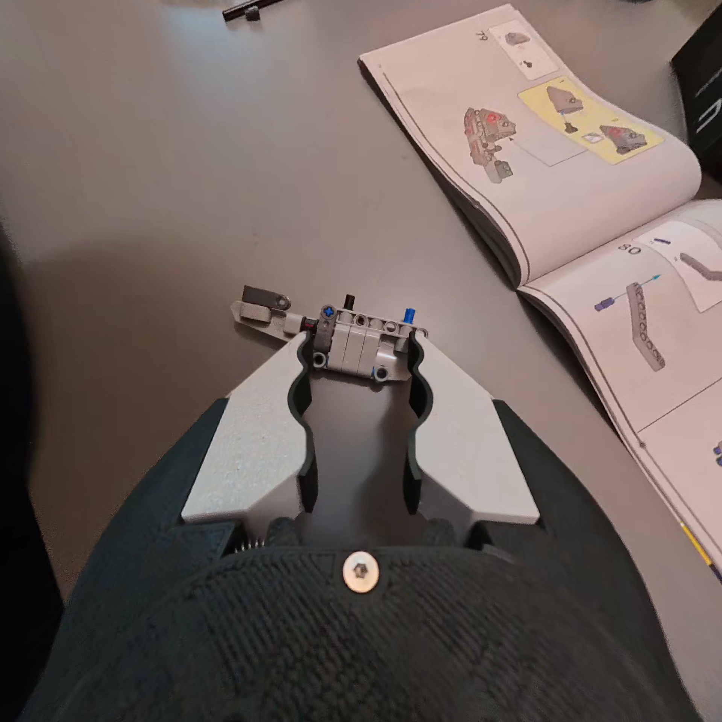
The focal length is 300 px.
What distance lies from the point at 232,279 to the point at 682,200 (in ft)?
0.875

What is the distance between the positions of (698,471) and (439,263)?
0.547 feet

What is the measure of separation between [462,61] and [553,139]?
0.089 m

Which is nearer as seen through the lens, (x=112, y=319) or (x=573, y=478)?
(x=573, y=478)

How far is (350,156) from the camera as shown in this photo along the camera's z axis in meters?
0.194

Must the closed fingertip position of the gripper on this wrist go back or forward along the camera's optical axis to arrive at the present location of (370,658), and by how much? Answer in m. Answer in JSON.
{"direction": "back", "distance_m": 0.112}

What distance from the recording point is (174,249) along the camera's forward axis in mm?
176

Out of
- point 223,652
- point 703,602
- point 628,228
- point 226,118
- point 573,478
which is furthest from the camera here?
point 226,118

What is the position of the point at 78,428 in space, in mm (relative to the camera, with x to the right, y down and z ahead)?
(-142, 34, 152)

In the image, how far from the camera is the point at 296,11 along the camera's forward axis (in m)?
0.222

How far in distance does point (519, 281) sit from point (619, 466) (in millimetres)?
106

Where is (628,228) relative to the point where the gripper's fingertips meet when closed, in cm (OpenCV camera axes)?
(15.5, -6.2, 2.3)

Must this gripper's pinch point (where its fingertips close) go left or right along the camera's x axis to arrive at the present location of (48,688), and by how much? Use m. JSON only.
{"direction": "left", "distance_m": 0.043}

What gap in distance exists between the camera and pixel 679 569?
0.140m

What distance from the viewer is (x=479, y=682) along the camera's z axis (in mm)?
39

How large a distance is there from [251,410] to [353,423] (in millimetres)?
76

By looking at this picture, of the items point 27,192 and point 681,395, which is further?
point 27,192

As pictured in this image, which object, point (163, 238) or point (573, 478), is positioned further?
point (163, 238)

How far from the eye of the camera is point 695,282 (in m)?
0.158

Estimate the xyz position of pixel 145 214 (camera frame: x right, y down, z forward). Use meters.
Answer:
(-0.129, -0.088, 0.181)

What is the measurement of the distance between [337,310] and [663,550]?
7.58 inches

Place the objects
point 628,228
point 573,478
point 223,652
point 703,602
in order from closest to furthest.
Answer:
point 223,652
point 573,478
point 703,602
point 628,228

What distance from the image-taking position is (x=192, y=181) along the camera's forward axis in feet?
0.614

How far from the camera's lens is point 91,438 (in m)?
0.151

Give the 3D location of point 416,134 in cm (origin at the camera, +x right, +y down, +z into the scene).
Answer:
(3.5, -14.5, 19.4)

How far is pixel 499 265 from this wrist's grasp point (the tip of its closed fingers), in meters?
0.095

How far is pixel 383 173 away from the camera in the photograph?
19.1cm
